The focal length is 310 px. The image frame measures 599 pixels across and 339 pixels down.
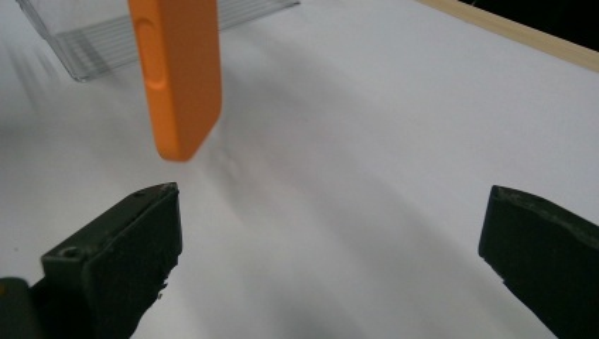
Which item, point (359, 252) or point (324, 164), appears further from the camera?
point (324, 164)

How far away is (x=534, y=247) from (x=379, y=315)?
92mm

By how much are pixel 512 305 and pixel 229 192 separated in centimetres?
16.2

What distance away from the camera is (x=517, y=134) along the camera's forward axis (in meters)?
0.225

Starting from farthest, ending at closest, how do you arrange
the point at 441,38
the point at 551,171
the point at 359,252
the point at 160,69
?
the point at 441,38 > the point at 551,171 > the point at 359,252 > the point at 160,69

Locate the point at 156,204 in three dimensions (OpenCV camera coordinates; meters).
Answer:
(-0.036, 0.009, 0.076)

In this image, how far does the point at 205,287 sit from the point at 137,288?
0.305ft

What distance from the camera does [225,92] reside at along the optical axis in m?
0.255

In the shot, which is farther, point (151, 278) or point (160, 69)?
point (160, 69)

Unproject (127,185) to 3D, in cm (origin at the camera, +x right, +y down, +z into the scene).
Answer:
(-10.9, 1.0, 19.5)

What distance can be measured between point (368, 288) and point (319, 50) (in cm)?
22.7

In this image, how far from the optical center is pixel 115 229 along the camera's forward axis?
0.209ft

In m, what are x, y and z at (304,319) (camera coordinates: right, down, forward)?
(0.002, 0.072, 0.146)

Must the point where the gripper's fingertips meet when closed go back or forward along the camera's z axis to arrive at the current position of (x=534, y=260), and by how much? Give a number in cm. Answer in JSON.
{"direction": "back", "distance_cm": 3.9}

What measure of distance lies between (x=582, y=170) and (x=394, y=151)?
12.4 centimetres

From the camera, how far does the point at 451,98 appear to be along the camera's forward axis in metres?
0.252

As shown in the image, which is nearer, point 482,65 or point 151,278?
point 151,278

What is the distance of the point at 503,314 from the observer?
0.482 ft

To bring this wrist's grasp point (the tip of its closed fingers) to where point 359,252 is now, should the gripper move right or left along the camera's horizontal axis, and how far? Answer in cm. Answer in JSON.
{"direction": "right", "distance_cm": 2.4}

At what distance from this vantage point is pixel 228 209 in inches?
7.24

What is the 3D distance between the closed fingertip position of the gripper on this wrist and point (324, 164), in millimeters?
94

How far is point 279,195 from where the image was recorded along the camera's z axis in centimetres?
19.0

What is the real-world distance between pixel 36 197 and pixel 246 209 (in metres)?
0.132

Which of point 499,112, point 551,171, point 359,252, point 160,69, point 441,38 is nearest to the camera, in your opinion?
point 160,69

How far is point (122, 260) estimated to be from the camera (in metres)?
0.064

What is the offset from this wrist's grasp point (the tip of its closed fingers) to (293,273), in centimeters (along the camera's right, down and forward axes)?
(-1.2, 4.8, 4.7)

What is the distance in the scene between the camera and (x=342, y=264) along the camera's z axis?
0.163m
